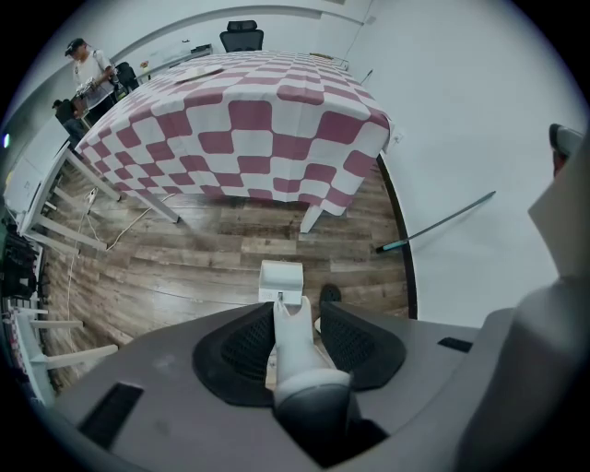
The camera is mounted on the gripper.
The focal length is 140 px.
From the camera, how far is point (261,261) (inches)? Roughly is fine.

I'd say 32in.

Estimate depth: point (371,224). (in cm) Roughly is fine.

Roughly 102cm.

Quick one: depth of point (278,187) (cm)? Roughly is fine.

That's 43cm.

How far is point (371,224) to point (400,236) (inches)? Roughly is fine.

I get 12in.

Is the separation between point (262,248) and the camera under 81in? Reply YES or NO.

YES

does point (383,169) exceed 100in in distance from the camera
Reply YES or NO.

NO

